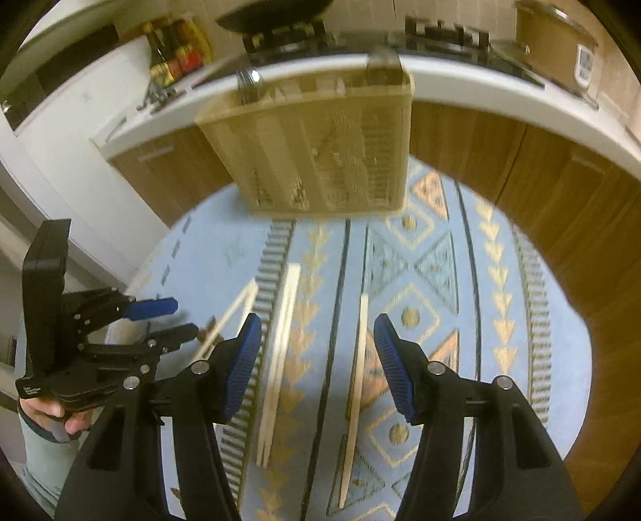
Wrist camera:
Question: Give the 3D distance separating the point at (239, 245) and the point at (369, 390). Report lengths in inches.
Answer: It comes to 8.3 inches.

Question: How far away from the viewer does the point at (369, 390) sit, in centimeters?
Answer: It's 18.0 centimeters away.

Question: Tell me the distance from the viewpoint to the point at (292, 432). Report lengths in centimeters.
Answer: Looks like 17.3 centimeters.

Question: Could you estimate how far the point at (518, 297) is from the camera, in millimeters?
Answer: Approximately 183 millimeters.

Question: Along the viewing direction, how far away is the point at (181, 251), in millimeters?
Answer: The depth is 303 millimeters.

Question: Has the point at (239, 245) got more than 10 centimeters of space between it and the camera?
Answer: yep

